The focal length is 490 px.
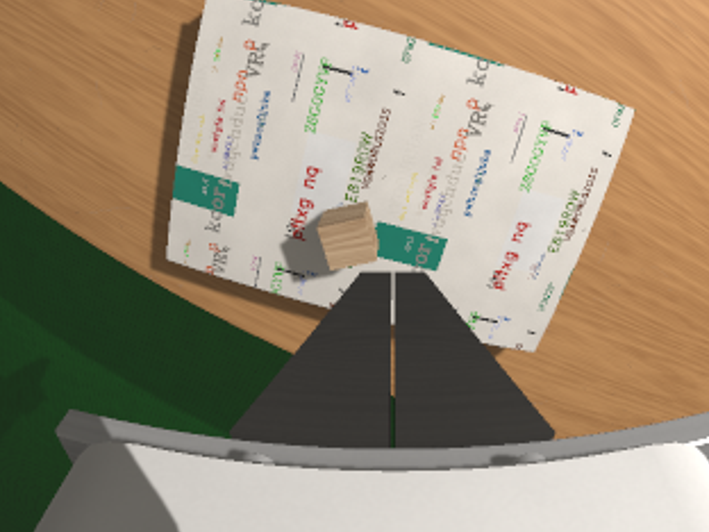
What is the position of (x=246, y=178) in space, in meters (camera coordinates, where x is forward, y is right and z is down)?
(0.272, -0.061, -0.048)

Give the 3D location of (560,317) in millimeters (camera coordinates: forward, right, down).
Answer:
(328, 143, 40)

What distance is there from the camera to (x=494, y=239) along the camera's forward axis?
0.276m

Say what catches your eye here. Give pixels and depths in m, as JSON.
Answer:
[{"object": "book", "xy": [391, 142], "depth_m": 0.255}, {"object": "block", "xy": [348, 235], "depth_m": 0.255}]

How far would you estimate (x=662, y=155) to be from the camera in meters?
0.268

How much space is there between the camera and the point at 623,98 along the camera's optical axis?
254 millimetres

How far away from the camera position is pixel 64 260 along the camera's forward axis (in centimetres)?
149.8

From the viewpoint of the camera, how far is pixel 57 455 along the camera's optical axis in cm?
206.9

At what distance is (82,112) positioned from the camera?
29.0 centimetres

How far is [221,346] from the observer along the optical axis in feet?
5.159

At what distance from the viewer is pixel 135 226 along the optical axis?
1.064ft

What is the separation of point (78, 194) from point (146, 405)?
167.8cm
